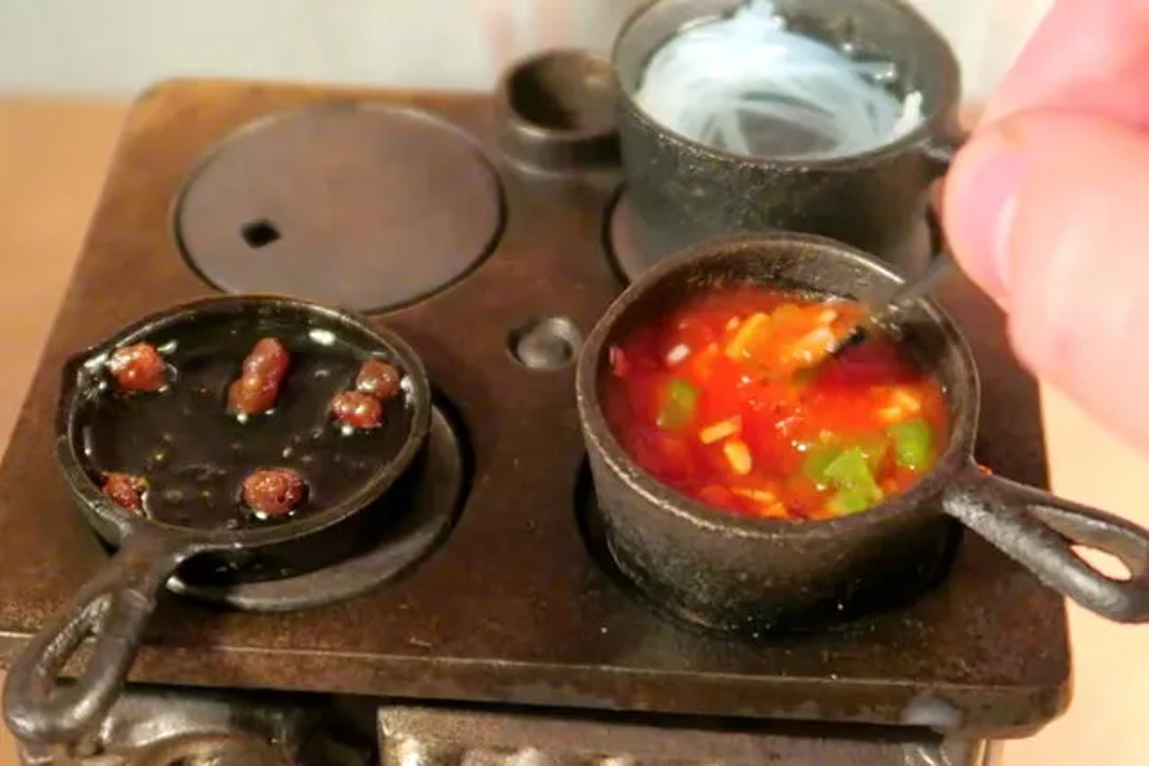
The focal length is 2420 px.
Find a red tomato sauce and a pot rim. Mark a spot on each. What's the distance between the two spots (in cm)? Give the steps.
Red tomato sauce: at (772, 405), depth ≈ 22.4 cm
Pot rim: at (774, 527), depth ≈ 20.9 cm
Difference in the image plane ≈ 1.0 cm
Depth difference = 22.4 − 20.9 = 1.5 cm
Straight-line distance = √(difference in the image plane² + depth difference²) = √(1.0² + 1.5²) = 1.8 cm
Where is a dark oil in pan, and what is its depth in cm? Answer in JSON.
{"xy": [229, 443], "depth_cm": 23.2}
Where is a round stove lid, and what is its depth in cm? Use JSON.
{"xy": [340, 207], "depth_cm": 26.1}
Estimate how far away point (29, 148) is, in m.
0.309
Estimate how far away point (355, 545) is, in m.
0.224
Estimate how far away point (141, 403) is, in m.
0.235
